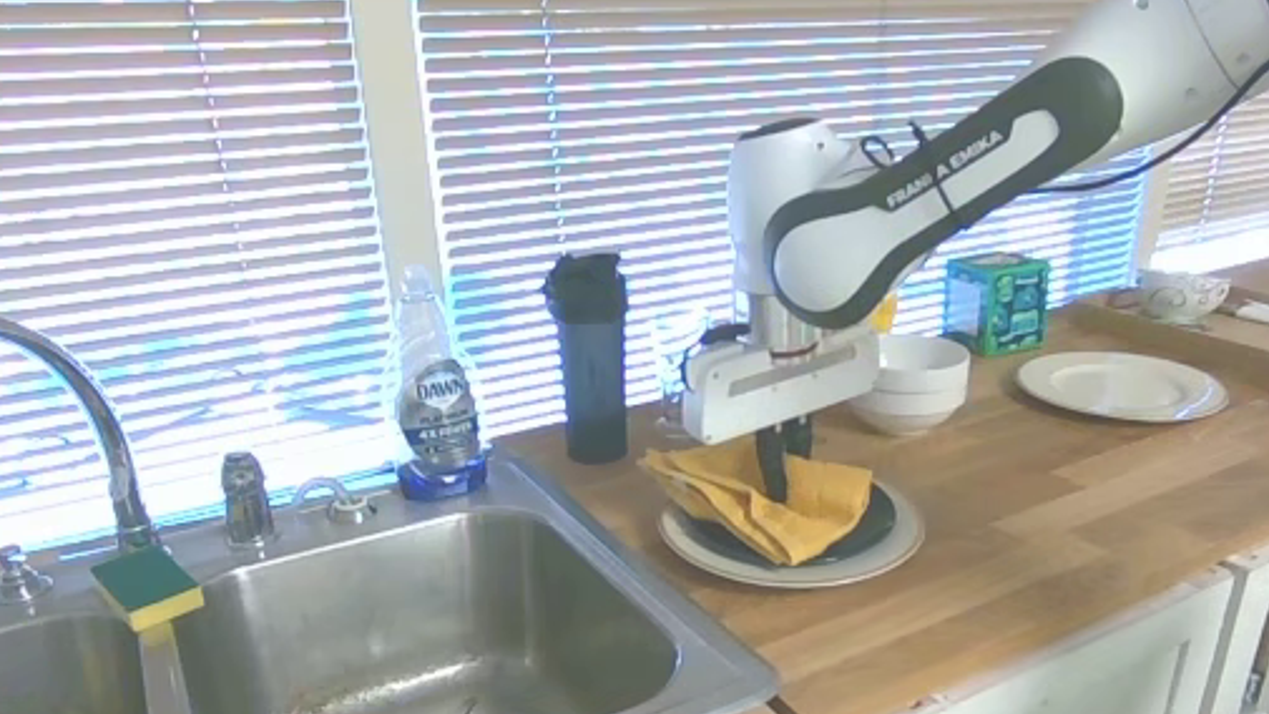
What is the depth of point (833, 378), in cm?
91.8
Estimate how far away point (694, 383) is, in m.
0.859
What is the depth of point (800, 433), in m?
0.933
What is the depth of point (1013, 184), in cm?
63.6
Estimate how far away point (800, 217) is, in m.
0.705
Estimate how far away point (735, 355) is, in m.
0.855
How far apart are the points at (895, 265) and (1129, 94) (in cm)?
17.0
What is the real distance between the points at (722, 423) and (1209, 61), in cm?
43.5
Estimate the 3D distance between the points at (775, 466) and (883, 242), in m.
0.299
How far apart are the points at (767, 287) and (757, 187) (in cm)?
8.2
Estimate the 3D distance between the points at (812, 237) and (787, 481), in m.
0.302
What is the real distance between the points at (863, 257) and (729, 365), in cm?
18.9
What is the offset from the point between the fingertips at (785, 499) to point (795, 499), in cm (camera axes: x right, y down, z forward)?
0.8, 0.0, -0.9
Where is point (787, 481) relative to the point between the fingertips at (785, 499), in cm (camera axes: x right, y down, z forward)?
-0.1, -1.7, -2.3
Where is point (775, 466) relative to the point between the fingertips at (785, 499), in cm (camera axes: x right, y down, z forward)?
-1.4, -3.1, -3.1
